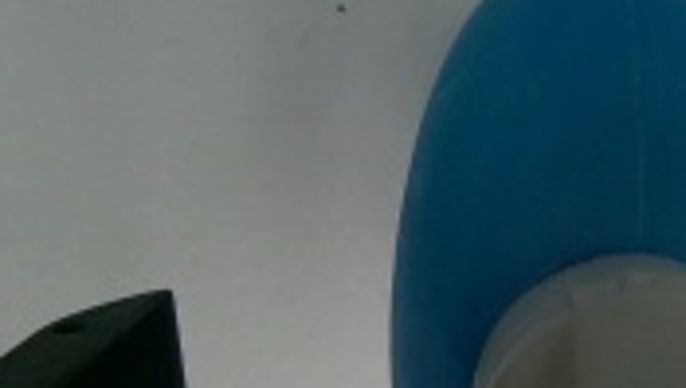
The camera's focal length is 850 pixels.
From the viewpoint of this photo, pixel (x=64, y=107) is 27 centimeters away.
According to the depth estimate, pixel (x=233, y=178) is 27 centimeters from the camera.
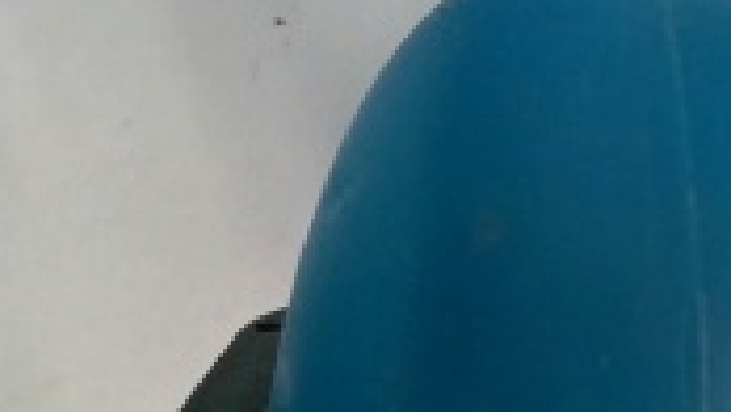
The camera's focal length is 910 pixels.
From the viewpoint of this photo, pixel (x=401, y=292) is 7 centimeters away.
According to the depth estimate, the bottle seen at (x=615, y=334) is 7 centimeters from the camera.
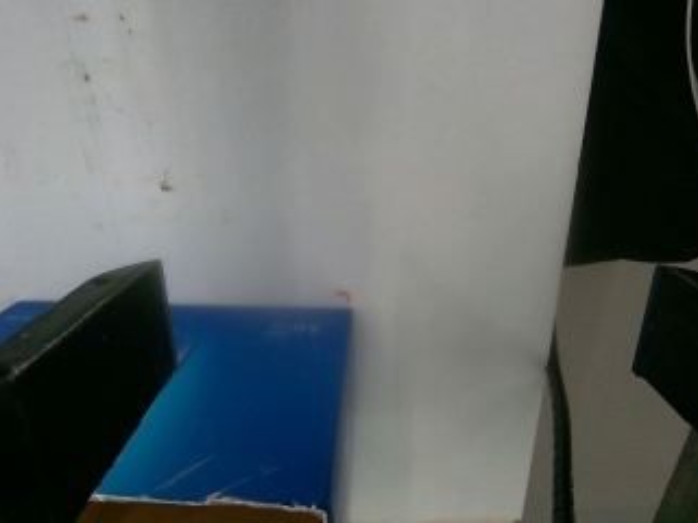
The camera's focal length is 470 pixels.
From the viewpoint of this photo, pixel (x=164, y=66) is 27 centimeters away.
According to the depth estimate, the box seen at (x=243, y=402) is 24 centimeters from the camera.
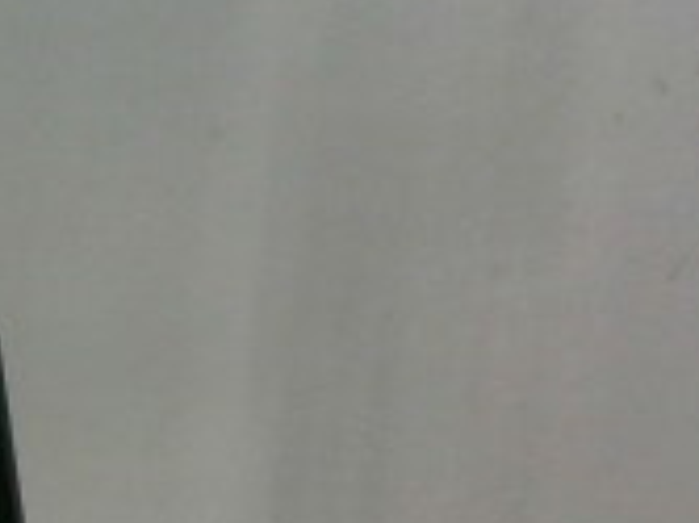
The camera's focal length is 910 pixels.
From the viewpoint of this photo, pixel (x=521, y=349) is 19 centimeters away.
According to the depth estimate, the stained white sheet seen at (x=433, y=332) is 19 centimeters from the camera.
